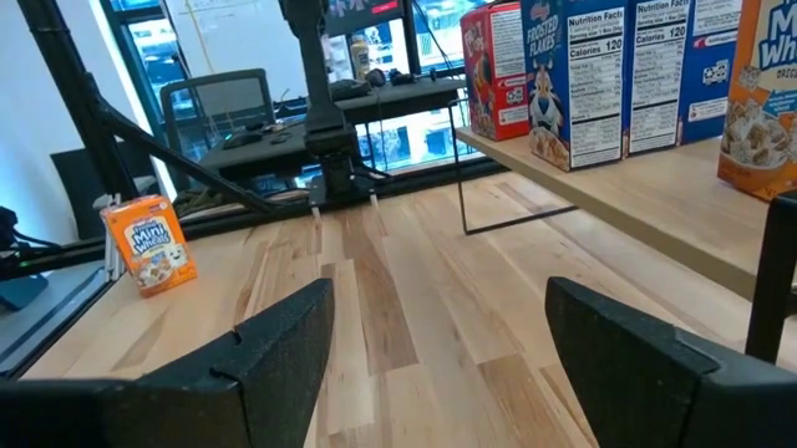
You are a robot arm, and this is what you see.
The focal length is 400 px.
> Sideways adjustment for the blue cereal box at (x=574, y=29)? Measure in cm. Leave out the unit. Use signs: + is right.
9.3
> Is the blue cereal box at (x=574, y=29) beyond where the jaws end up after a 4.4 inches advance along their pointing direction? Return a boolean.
True
